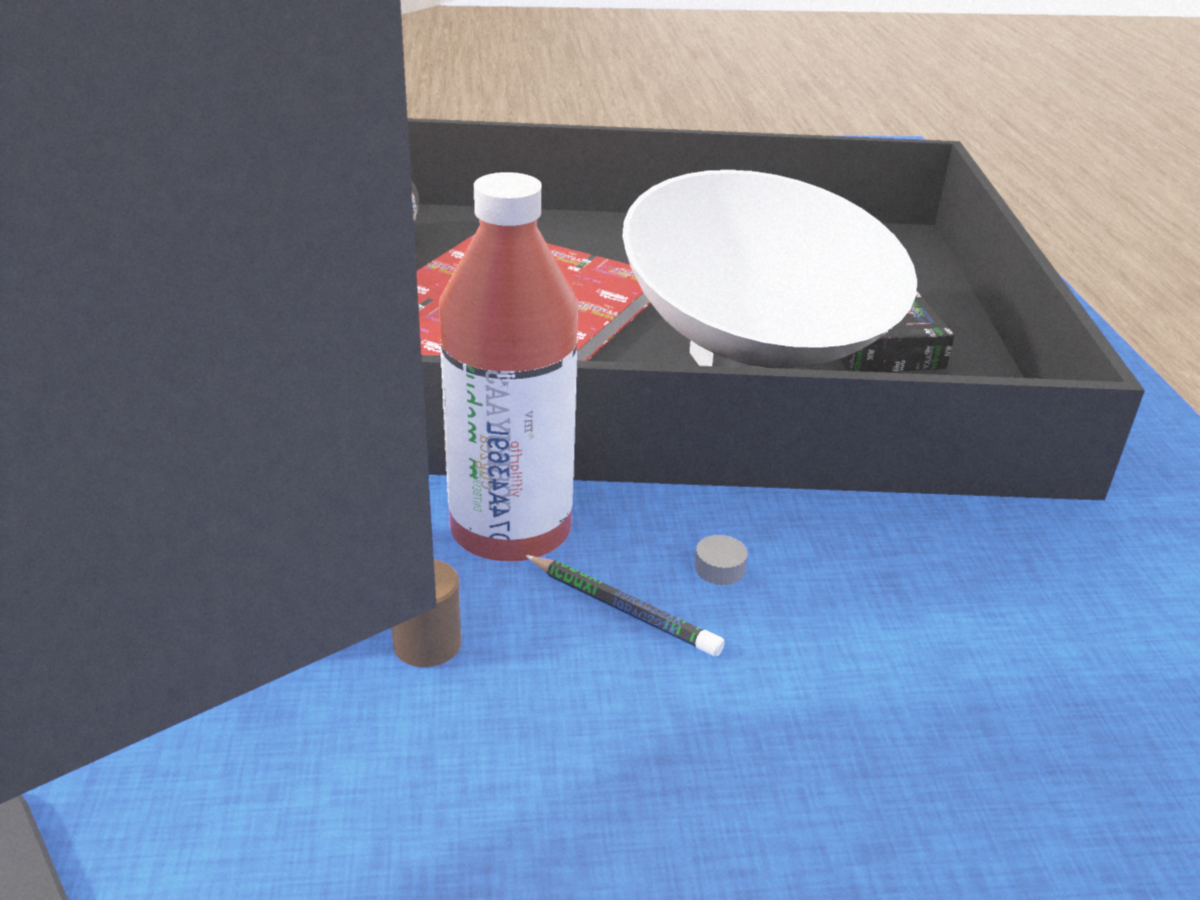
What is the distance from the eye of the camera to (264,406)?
0.348 meters

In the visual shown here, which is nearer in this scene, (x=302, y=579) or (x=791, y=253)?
(x=302, y=579)

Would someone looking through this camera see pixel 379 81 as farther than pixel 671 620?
No

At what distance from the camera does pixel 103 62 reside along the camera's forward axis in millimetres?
273

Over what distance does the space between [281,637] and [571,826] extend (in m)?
0.144

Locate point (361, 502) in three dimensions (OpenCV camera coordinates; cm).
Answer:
(-8.3, 1.8, 39.1)

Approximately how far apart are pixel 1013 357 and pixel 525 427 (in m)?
0.406

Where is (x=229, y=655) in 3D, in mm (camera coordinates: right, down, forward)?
(-128, 71, 387)

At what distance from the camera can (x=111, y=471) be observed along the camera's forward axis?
327 millimetres

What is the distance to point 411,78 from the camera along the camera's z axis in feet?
12.993

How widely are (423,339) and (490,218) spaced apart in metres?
0.251

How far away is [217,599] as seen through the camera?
1.222 feet

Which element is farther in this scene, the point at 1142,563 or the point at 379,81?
the point at 1142,563

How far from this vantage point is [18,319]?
11.42 inches

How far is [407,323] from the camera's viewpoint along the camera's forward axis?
0.367 meters

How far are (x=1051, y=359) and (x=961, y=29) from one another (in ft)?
15.283

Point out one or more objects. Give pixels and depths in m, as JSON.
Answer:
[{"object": "cap", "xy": [720, 560], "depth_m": 0.576}, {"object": "bowl", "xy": [767, 267], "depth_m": 0.762}]

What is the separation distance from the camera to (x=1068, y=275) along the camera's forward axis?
281.0cm
